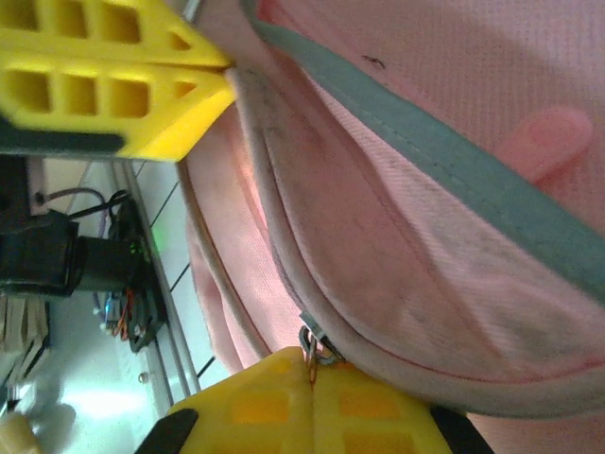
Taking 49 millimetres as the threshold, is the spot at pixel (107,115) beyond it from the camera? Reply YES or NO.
YES
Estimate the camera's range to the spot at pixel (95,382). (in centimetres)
48.3 centimetres
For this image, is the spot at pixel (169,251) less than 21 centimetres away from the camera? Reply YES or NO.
NO
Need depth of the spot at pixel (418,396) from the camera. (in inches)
2.6 inches
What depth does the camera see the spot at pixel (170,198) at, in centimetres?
42.6 centimetres
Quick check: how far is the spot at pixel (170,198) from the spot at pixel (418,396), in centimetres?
40.5 centimetres
